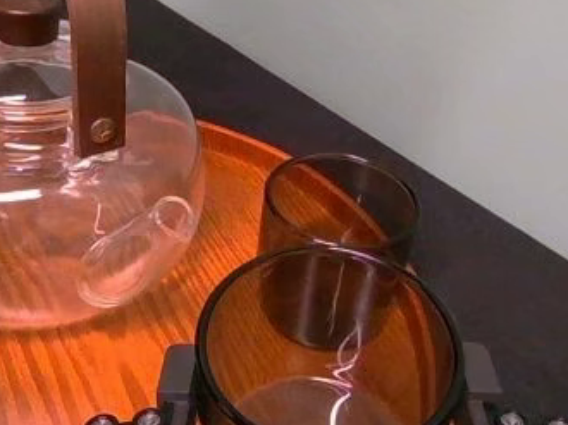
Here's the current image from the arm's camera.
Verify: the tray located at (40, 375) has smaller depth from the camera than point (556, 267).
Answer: yes
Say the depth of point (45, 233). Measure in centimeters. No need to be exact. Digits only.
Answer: 25
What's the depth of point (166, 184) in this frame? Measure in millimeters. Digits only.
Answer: 276
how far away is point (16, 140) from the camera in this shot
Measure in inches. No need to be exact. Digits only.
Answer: 10
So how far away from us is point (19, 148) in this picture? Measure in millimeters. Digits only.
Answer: 251
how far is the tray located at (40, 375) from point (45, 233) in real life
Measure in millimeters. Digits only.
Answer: 58
